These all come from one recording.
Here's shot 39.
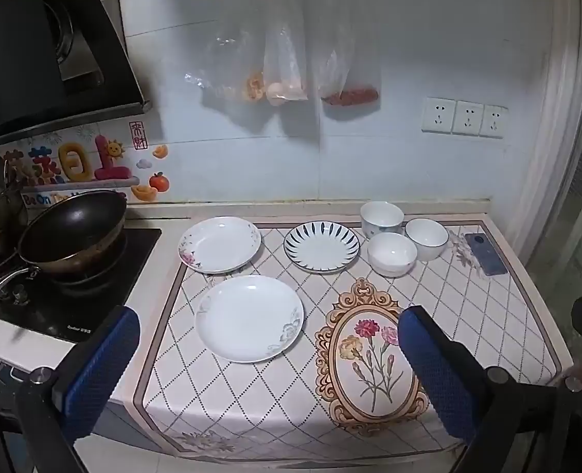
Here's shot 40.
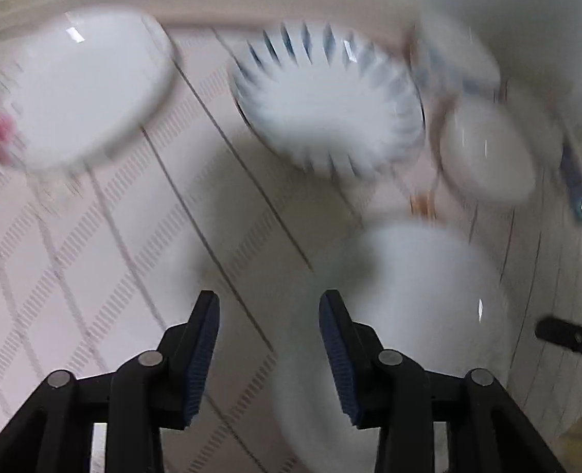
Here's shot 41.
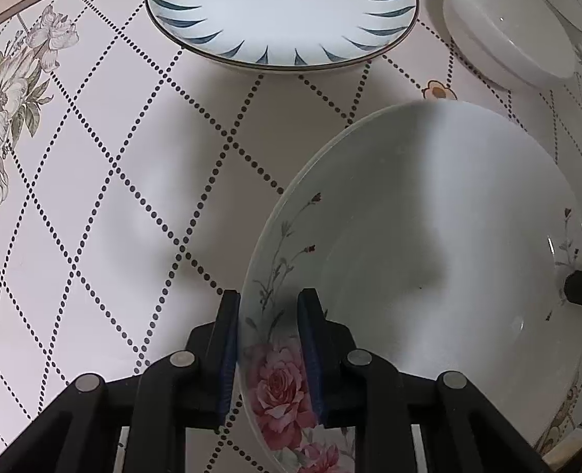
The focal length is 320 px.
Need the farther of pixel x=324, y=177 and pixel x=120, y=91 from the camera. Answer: pixel x=120, y=91
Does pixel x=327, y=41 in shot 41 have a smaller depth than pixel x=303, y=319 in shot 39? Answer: Yes.
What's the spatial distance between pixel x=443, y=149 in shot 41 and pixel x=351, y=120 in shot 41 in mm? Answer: 55
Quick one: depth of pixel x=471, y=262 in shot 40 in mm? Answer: 237
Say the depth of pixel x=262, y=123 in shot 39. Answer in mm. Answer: 705
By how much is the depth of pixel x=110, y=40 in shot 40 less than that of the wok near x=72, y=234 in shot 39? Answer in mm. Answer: 427
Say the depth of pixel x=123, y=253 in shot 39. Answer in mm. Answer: 670
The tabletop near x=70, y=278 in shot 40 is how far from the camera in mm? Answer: 205
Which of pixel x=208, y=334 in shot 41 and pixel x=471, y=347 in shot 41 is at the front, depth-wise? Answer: pixel x=208, y=334 in shot 41
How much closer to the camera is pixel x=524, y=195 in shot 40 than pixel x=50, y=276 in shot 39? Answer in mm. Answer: 300
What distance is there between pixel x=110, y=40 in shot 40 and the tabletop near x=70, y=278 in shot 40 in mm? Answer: 268
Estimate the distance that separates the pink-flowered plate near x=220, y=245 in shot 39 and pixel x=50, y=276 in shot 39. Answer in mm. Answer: 432
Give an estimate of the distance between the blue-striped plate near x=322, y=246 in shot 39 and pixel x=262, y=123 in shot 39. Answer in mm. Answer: 327
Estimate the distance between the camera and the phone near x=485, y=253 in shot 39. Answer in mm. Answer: 708
